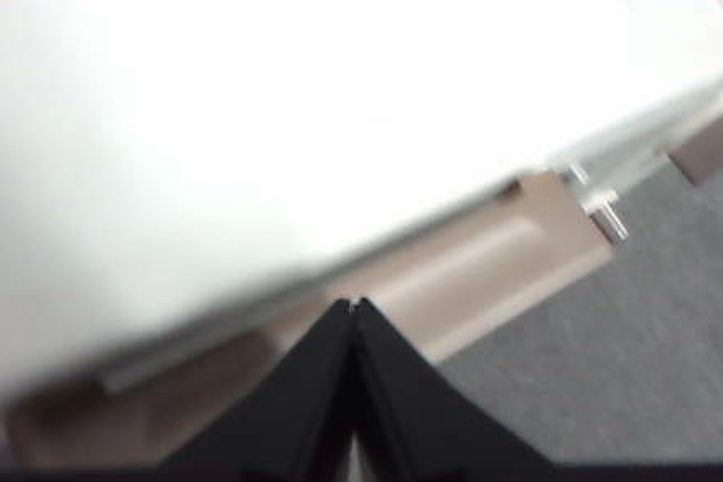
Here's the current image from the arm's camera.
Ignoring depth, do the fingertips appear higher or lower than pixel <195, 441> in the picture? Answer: Higher.
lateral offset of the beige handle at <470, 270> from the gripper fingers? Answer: Right by 2.6cm.
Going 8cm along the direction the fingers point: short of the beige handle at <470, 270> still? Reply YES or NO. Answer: NO.
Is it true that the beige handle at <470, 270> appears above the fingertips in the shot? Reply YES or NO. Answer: YES.
